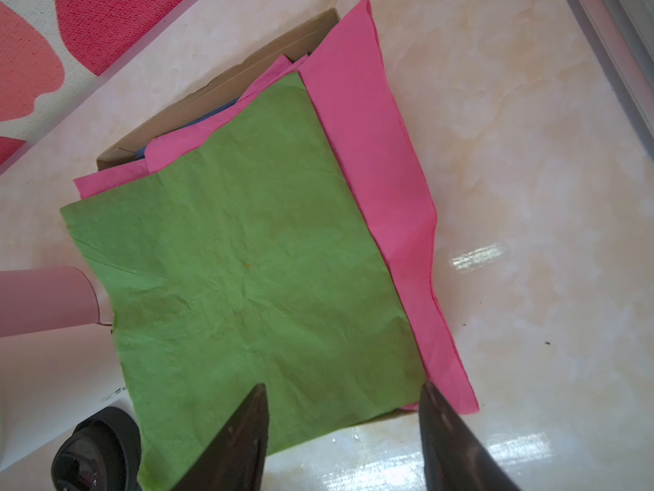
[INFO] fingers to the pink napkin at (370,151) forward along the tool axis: 4 inches
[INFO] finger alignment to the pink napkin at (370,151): 1 inch right / 2 inches up
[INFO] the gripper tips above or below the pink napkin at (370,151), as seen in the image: below
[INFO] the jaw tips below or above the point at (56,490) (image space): above
